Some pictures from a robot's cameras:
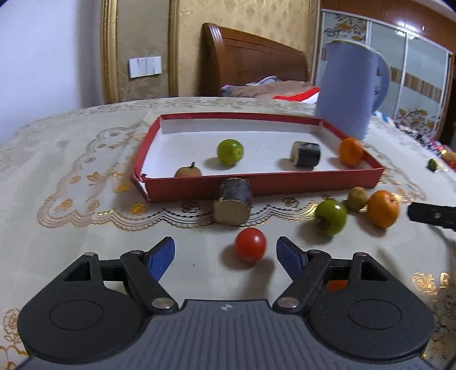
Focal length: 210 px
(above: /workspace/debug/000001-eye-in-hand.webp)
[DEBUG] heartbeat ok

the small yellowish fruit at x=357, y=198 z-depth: 21.2 cm
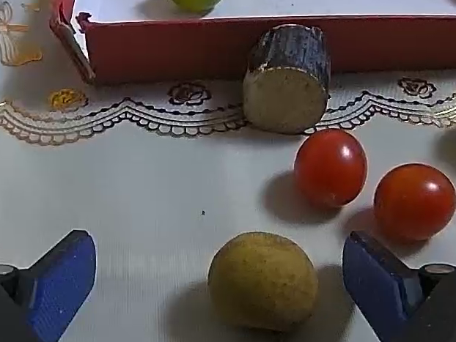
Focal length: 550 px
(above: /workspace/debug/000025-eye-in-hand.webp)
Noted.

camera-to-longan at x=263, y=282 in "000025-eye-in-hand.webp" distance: 13.7 cm
